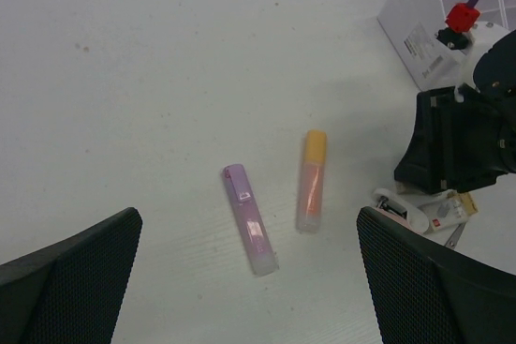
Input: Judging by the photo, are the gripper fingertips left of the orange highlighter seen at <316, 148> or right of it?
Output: left
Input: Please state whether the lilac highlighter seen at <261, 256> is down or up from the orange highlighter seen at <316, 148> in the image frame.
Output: down
